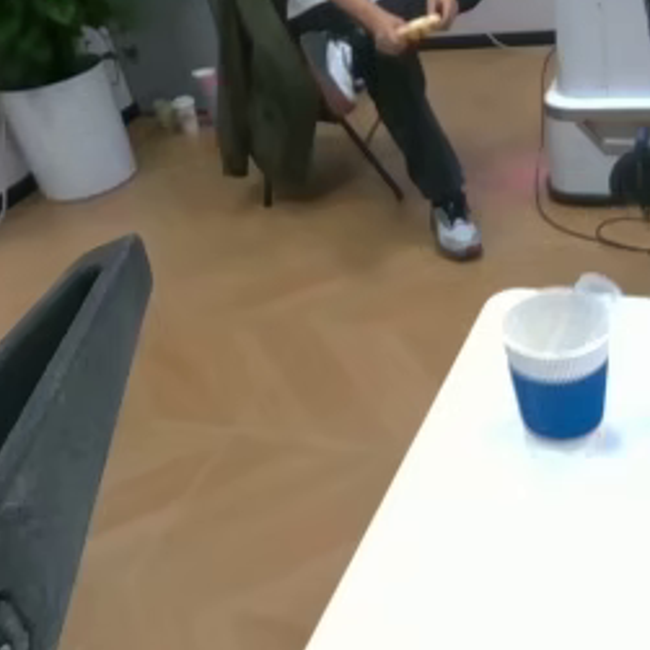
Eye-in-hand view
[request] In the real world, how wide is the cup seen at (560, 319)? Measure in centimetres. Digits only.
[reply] 6.4
